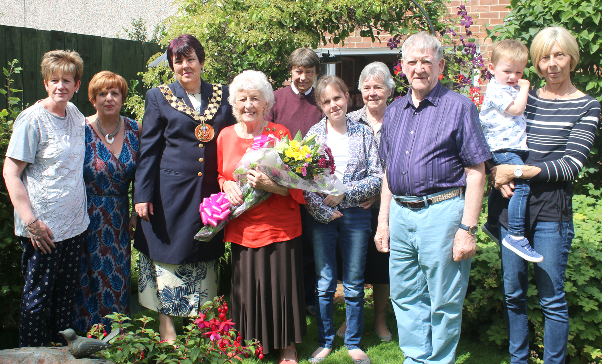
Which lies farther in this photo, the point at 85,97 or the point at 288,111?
the point at 85,97

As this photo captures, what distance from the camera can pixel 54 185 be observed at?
2.71 meters

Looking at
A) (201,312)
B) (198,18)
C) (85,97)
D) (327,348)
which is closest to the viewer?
(201,312)

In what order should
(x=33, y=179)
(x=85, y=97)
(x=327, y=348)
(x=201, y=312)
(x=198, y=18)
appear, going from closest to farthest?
1. (x=201, y=312)
2. (x=33, y=179)
3. (x=327, y=348)
4. (x=198, y=18)
5. (x=85, y=97)

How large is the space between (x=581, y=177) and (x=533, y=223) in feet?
7.58

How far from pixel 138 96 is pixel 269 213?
3892 mm

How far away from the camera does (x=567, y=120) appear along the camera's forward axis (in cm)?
257

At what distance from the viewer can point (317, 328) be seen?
377 centimetres

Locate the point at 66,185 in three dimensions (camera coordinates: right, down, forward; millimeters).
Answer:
(-1443, 21, 2740)

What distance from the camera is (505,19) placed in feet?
13.8

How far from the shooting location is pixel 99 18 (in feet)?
34.1

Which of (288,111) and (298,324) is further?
(288,111)

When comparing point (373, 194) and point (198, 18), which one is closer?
point (373, 194)

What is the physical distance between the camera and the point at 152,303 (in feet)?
10.3

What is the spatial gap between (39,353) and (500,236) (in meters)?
2.50

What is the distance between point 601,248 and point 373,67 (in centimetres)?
211

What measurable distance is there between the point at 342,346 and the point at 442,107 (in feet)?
6.38

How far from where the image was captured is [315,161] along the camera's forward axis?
270 centimetres

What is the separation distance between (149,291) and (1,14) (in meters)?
9.46

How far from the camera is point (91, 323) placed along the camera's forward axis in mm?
3094

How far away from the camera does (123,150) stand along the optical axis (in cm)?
309

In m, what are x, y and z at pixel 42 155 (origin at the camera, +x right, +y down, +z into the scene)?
(-1.56, -0.16, 2.69)

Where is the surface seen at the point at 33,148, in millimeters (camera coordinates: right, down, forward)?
(-1586, -196, 2645)
